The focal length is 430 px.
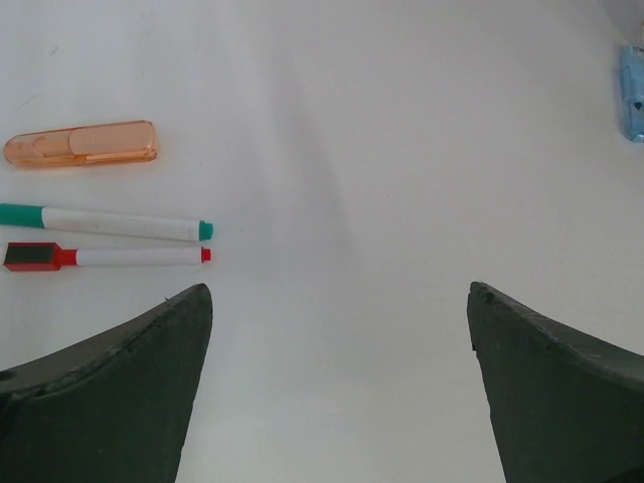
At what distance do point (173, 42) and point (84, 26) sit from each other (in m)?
0.06

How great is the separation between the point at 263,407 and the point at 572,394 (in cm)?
17.8

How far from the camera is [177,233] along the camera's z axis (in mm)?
258

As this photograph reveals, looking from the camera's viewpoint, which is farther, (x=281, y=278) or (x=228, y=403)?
(x=281, y=278)

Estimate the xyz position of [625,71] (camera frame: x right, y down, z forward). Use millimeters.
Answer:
(275, -154, 376)

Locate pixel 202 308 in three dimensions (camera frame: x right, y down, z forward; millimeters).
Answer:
(-39, 22, 143)

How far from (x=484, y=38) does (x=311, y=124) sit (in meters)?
0.20

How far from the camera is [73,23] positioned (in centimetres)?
32.3

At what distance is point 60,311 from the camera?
0.24m

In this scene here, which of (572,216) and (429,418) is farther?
(572,216)

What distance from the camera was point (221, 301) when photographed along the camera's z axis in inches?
9.83

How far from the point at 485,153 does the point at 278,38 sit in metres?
0.19

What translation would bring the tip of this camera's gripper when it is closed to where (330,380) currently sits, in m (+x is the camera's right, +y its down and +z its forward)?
(-0.001, 0.059, 0.089)

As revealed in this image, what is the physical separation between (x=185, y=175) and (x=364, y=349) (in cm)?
15.6

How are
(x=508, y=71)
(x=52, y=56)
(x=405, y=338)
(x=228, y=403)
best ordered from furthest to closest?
(x=508, y=71) → (x=52, y=56) → (x=405, y=338) → (x=228, y=403)

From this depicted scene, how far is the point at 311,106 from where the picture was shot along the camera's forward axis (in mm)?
319

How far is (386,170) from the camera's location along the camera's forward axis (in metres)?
0.30

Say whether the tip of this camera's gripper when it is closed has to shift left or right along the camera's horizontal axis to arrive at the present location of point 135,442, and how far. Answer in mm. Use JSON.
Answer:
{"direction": "left", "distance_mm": 48}

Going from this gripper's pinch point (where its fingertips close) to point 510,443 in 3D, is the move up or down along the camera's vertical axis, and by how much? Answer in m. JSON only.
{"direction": "down", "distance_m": 0.035}

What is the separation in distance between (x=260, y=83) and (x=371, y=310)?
187 mm

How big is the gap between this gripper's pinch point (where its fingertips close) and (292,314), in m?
0.11

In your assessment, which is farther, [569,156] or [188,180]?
[569,156]

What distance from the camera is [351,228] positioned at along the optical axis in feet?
0.92

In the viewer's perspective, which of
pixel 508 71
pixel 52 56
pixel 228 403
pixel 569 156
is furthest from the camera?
pixel 508 71

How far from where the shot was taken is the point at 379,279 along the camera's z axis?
0.880 ft

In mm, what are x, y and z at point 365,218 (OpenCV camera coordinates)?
(29, -15, 285)

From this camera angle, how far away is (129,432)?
95 mm
